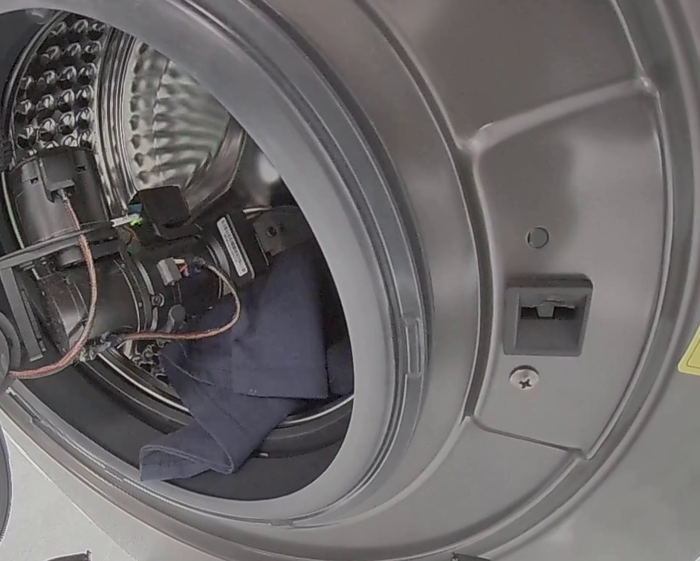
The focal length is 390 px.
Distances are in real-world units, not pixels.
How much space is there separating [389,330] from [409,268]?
0.02 m

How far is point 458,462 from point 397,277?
7.8cm

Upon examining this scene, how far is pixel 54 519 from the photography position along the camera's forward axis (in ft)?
1.75

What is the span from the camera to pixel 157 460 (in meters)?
0.25

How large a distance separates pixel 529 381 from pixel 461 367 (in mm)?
20

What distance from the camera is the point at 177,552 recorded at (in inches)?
12.55

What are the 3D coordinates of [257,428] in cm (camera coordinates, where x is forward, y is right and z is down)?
(25.9, -6.5, 10.7)

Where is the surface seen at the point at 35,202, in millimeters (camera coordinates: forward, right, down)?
(172, -170, -53)

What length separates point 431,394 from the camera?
0.12m

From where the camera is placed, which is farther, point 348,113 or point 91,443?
point 91,443

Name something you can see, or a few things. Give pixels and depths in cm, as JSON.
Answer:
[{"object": "garment", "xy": [245, 389], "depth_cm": 27.1}]

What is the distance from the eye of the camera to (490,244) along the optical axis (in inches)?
3.78

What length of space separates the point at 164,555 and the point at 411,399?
439 mm

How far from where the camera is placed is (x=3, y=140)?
18.6 centimetres

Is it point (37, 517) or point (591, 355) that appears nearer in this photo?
point (591, 355)

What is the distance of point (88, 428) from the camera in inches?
9.80

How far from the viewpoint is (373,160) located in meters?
0.09

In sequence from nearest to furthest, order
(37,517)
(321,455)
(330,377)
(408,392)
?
1. (408,392)
2. (321,455)
3. (330,377)
4. (37,517)
